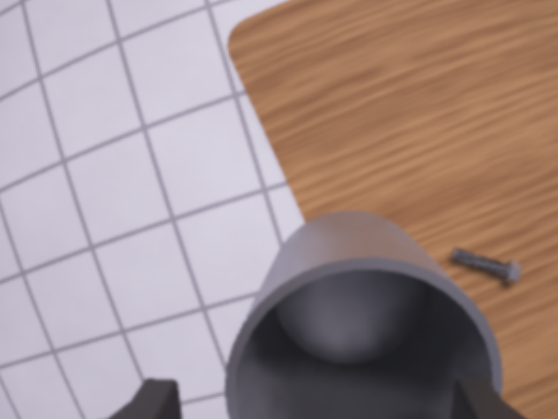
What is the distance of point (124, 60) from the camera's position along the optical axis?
0.239 meters

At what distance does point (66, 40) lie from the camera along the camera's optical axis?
0.788ft

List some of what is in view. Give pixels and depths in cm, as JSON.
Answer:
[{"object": "bolt", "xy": [484, 262], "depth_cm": 22.6}, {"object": "mug", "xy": [354, 365], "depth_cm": 23.7}]

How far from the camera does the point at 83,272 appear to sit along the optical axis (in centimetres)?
25.2

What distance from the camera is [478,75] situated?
224 mm

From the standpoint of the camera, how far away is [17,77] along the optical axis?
24.4 centimetres

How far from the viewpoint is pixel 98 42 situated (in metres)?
0.239

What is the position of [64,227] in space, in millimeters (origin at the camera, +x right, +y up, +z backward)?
(-109, -6, -250)

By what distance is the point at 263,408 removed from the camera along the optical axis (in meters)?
0.159

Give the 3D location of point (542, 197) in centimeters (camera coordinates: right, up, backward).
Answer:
(12.5, 0.9, -22.7)

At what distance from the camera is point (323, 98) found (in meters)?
0.232
